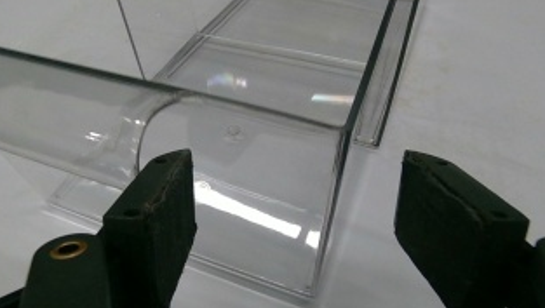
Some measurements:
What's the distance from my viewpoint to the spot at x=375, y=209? 7.2 inches or so.
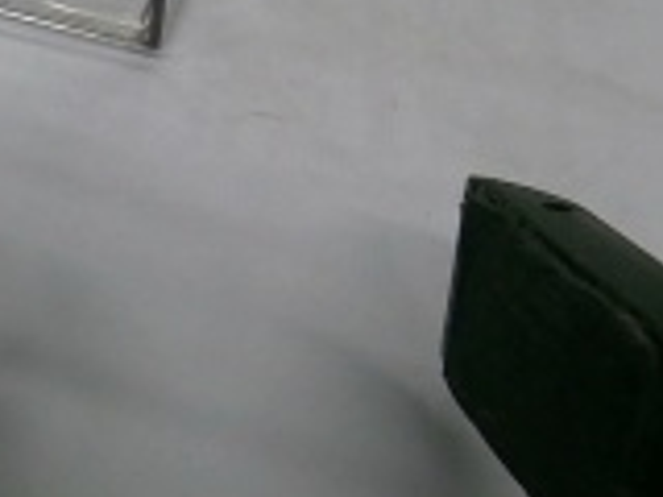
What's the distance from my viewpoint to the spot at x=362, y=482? 4.4 inches or so.
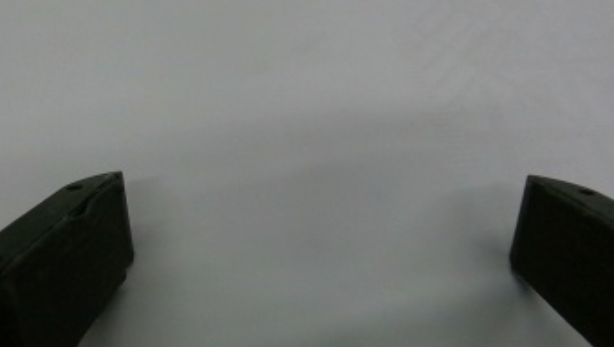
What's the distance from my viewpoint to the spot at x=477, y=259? 5.0 inches or so.
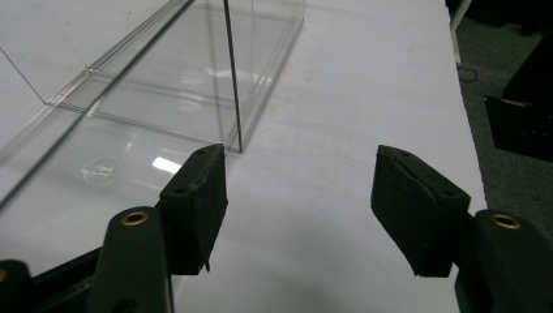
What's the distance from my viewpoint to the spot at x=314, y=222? 6.3 inches or so.
